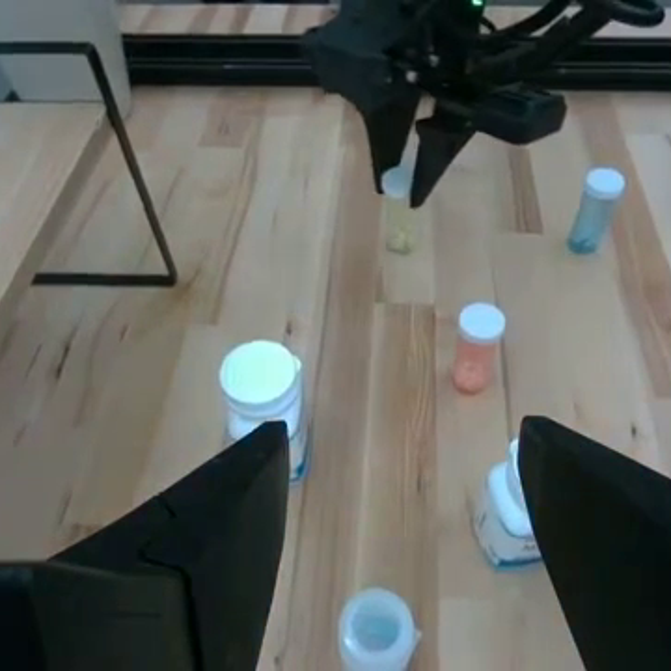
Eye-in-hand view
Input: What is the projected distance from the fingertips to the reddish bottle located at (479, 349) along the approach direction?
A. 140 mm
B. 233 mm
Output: B
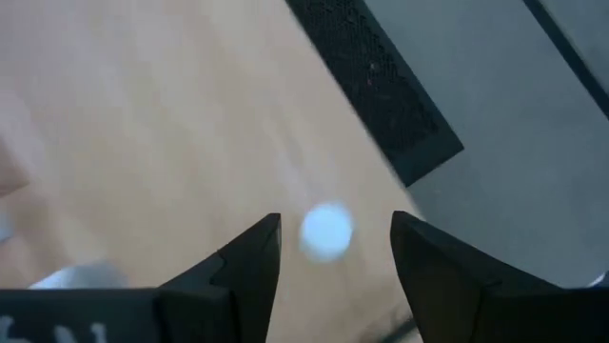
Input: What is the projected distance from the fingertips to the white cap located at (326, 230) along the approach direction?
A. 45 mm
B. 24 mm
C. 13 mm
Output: A
